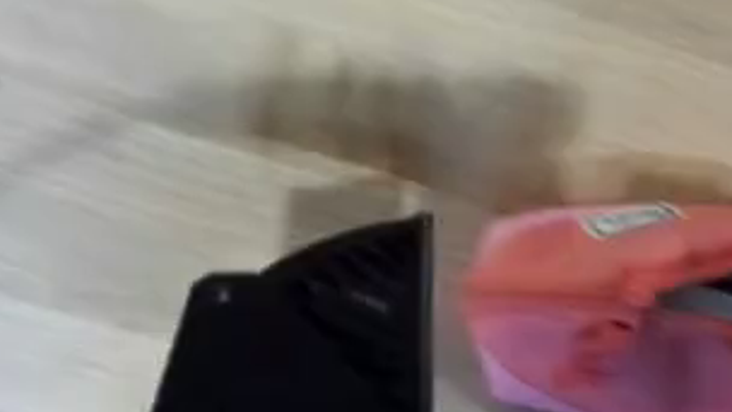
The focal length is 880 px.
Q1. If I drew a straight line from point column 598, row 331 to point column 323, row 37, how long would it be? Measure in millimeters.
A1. 168 mm

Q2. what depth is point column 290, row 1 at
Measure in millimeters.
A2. 366 mm

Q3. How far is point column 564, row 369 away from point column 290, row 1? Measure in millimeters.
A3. 185 mm

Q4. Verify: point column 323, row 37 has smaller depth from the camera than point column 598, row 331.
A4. No

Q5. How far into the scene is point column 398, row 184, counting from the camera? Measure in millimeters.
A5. 372 mm

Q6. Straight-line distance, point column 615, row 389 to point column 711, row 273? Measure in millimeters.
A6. 62 mm

